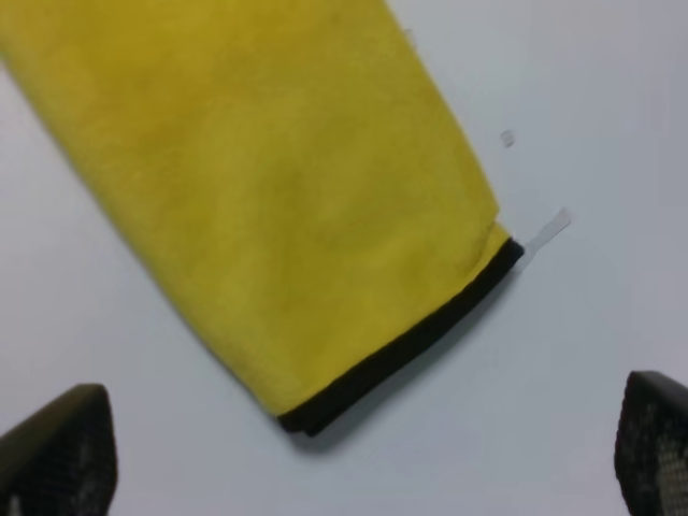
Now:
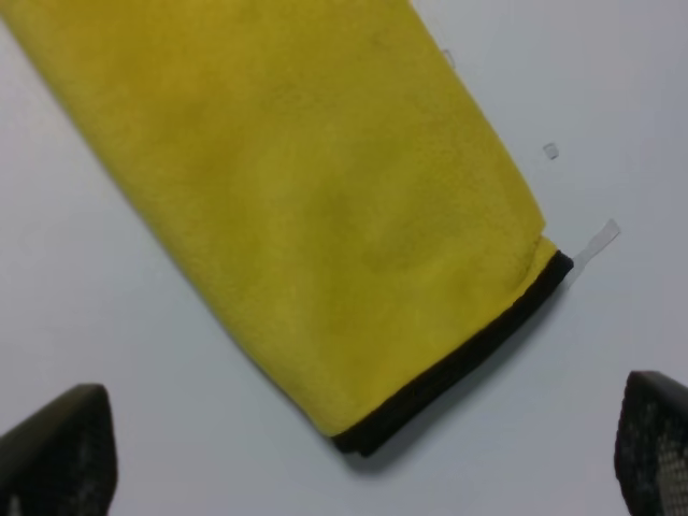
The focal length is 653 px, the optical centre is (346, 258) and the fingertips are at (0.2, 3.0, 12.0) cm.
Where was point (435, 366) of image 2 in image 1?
[385, 347]
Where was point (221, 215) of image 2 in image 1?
[170, 189]
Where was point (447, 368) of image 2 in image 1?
[397, 349]
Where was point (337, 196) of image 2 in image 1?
[290, 174]
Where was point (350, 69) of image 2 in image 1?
[310, 46]
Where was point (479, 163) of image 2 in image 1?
[437, 146]
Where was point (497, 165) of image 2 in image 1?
[454, 148]
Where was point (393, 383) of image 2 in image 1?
[342, 363]
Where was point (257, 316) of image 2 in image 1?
[205, 294]
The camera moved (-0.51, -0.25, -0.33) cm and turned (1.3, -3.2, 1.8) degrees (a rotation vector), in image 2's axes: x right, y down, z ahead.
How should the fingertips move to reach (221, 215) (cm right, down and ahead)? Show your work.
In image 1: (170, 189)
Lens distortion: small
Corrected for the turn = (170, 189) rotated by (-1.3, 3.2, -1.8) degrees = (207, 210)
Disparity in x = 207 - 221 = -14 px
Pixels from centre = 207 - 346 = -139 px
Depth = (focal length * move right - pixels from centre * move ahead) / disparity = (653 * (-0.51) - (-139) * (-0.33)) / (-14) = (-333.03 - 45.87) / (-14) = -378.9 / (-14) = 27.1 cm
Right of the camera = (x - centre x) * depth / focal length = (221 - 346) * 27.1 / 653 = -5.2 cm
Down from the camera = (y - centre y) * depth / focal length = (215 - 258) * 27.1 / 653 = -1.8 cm
From the fingertips = (right, down, depth) - fingertips = (-5.2, -1.8, 27.1) - (0.2, 3.0, 12.0) = (-5.4, -4.8, 15.1) cm
Between the fingers? no
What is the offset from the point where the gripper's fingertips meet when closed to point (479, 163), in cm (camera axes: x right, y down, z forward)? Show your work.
In image 1: (437, 146)
Lens distortion: small
Corrected for the turn = (437, 146) rotated by (-1.3, 3.2, -1.8) degrees = (471, 157)
Disparity in x = 471 - 479 = -8 px, too small to triangulate
Depth ~ 29.4 cm
Right of the camera = (x - centre x) * depth / focal length = (479 - 346) * 29.4 / 653 = 6.0 cm
Down from the camera = (y - centre y) * depth / focal length = (163 - 258) * 29.4 / 653 = -4.3 cm
From the fingertips = (right, down, depth) - fingertips = (6.0, -4.3, 29.4) - (0.2, 3.0, 12.0) = (5.8, -7.3, 17.4) cm
Between the fingers? no
